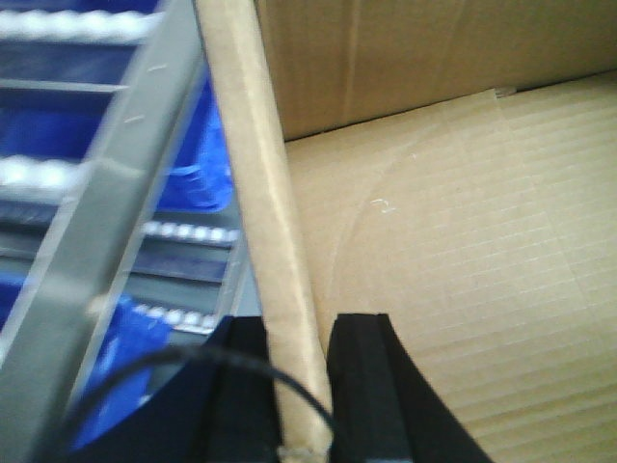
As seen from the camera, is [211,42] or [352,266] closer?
[211,42]

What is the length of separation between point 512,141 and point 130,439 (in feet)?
0.986

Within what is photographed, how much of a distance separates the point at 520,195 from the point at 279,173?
0.246 m

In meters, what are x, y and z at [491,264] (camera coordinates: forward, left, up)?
(0.287, -0.115, -0.033)

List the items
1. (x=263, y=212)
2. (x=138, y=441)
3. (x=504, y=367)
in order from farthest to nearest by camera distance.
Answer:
(x=504, y=367)
(x=263, y=212)
(x=138, y=441)

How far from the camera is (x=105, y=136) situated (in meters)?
0.331

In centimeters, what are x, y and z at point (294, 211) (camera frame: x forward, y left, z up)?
(10.5, 0.1, 0.0)

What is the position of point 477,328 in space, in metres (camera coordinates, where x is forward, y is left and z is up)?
(0.275, -0.103, -0.068)

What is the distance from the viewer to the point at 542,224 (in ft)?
0.963

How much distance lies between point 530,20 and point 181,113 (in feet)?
0.972

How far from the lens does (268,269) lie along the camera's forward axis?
90mm

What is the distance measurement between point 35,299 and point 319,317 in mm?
161

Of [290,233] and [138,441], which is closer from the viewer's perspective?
[138,441]

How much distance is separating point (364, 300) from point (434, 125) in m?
0.126

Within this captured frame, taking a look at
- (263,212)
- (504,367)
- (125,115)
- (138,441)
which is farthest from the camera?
(125,115)

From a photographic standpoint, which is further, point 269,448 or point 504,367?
point 504,367

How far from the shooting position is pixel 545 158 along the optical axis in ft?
1.005

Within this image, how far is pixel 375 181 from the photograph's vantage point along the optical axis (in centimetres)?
30.7

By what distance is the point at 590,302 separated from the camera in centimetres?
27.7

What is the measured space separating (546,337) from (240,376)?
242 mm

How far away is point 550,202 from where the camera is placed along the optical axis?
297 mm

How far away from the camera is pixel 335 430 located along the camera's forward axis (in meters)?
0.079

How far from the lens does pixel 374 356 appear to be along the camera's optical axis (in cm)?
9.2
